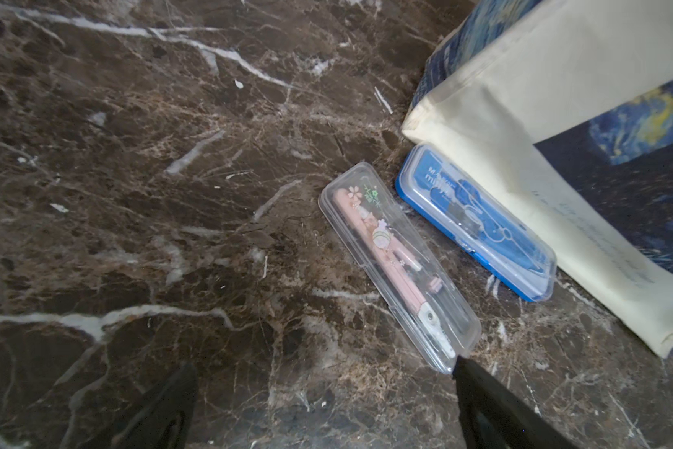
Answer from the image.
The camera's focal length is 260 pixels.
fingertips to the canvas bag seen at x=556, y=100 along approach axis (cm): 10
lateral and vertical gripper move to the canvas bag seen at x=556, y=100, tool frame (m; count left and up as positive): (-0.13, 0.08)
